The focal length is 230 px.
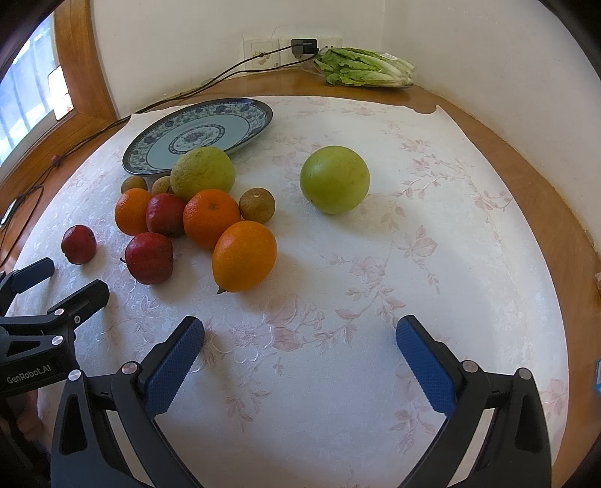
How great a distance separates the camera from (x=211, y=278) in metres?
0.130

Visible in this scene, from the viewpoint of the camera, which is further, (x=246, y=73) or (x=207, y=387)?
(x=246, y=73)

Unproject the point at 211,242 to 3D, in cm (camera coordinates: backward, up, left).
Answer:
(-12.7, 0.6, 5.1)

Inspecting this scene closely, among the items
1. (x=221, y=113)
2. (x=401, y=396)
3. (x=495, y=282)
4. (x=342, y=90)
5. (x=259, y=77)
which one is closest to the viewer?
(x=401, y=396)

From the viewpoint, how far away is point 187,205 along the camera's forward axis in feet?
0.416

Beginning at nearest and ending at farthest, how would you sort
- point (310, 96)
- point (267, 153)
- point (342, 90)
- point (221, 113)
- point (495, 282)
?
1. point (495, 282)
2. point (267, 153)
3. point (221, 113)
4. point (310, 96)
5. point (342, 90)

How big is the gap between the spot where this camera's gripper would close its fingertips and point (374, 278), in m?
0.047

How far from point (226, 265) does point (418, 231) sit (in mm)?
127

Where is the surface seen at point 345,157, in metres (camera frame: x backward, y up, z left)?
(-0.131, 0.058, -0.028)

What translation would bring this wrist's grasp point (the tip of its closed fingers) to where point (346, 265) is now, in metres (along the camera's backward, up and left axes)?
(-0.006, 0.029, -0.026)

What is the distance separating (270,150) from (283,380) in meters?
0.191

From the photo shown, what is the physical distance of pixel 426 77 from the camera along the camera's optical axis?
1.341ft

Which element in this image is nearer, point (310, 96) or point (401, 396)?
point (401, 396)

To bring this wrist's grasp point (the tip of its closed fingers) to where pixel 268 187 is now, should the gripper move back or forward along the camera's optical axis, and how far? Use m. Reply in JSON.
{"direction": "forward", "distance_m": 0.045}

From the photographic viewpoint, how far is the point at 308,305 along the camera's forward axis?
0.400 feet

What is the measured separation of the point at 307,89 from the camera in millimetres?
340

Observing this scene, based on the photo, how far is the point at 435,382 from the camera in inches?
2.50

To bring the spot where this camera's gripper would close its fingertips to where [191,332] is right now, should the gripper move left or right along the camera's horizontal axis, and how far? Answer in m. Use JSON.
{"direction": "left", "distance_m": 0.051}

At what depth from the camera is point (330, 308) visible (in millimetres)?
121

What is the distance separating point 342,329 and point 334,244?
0.176 ft

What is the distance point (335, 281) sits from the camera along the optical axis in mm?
130

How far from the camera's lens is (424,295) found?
0.122 metres

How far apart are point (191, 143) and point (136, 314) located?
0.188 meters

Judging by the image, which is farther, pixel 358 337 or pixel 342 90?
pixel 342 90

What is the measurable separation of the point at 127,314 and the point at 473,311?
0.712 ft

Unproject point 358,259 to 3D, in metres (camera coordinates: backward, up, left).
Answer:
(-0.137, -0.004, -0.035)

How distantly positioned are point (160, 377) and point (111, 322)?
0.087 meters
